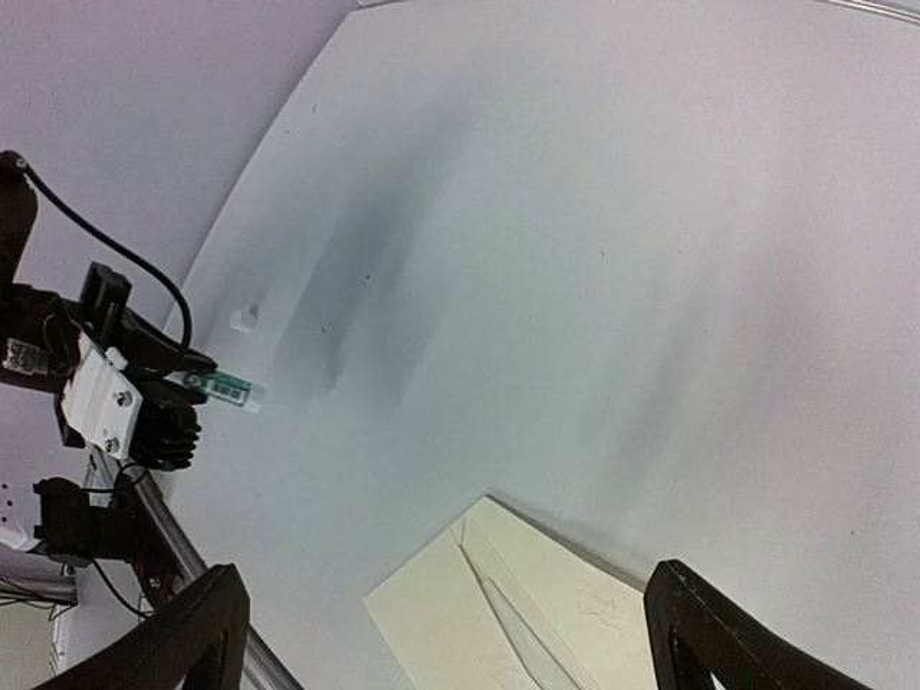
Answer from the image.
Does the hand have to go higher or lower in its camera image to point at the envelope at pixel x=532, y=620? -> down
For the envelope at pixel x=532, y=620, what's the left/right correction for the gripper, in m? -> 0.052 m right
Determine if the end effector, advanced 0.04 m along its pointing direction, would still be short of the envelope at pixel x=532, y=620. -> yes
